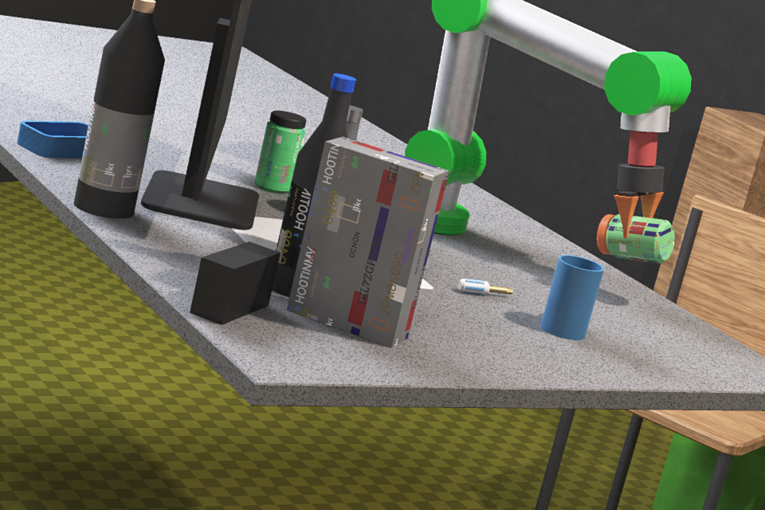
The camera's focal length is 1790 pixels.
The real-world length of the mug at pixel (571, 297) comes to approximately 12 cm.
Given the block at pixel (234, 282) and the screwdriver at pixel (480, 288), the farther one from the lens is the screwdriver.
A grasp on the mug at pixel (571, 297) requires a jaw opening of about 6 cm.
